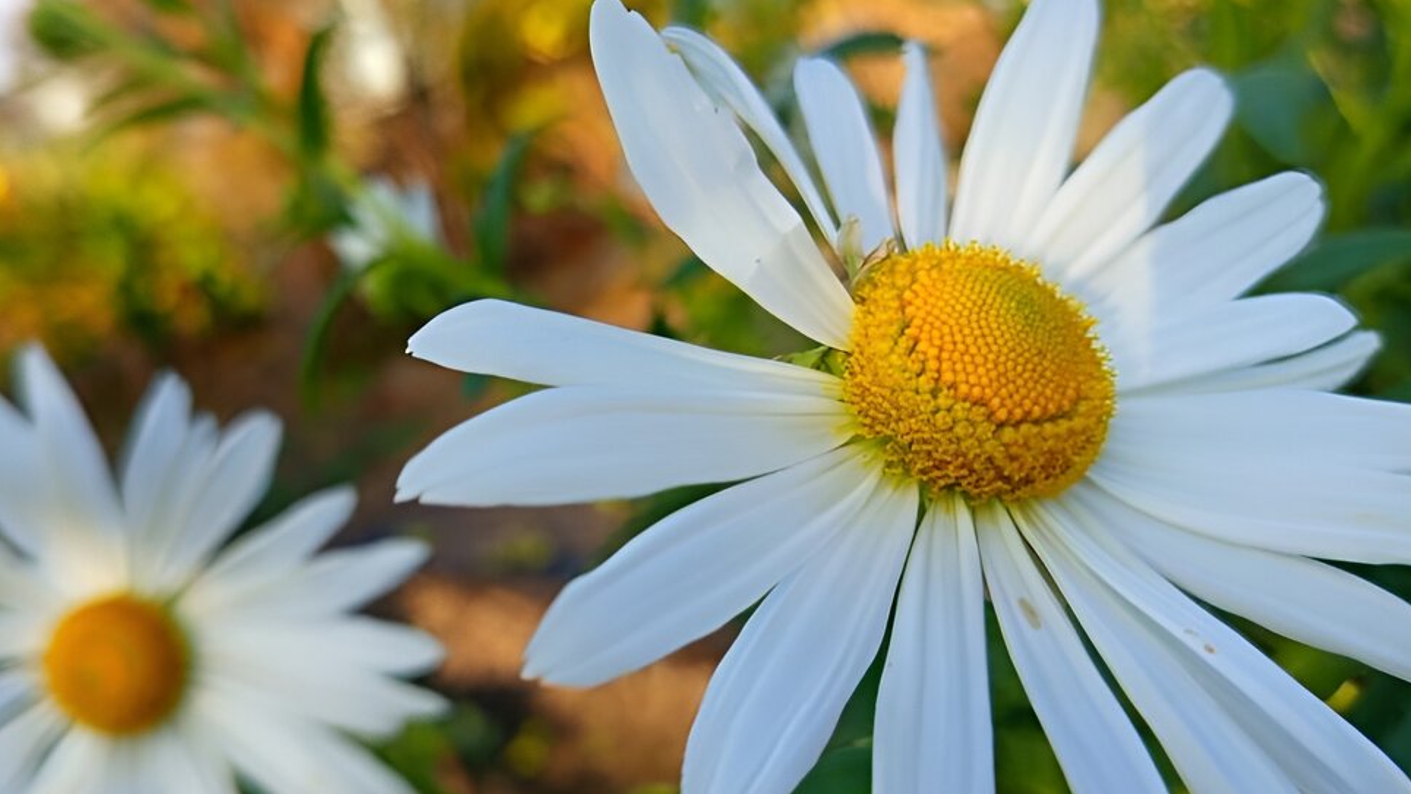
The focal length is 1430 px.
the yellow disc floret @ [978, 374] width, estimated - 1.9 cm
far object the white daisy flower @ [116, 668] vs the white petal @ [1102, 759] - the white daisy flower
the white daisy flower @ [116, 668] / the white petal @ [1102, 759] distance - 12.3 cm
